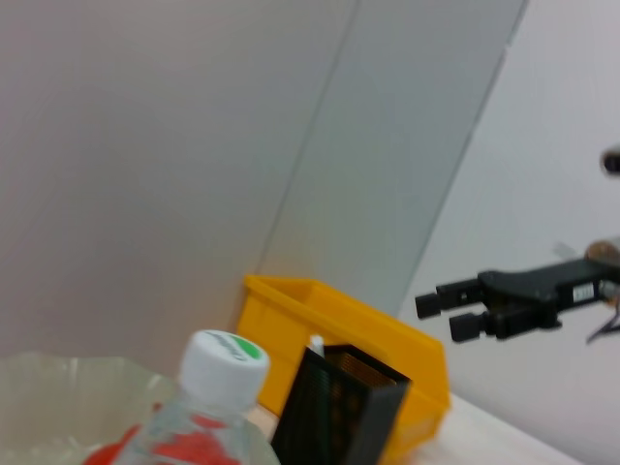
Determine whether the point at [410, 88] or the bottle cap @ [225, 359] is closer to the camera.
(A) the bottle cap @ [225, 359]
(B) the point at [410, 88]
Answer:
A
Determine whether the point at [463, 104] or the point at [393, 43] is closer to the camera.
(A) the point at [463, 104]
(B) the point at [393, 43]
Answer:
B
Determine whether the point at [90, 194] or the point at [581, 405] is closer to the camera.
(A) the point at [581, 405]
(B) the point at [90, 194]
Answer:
B
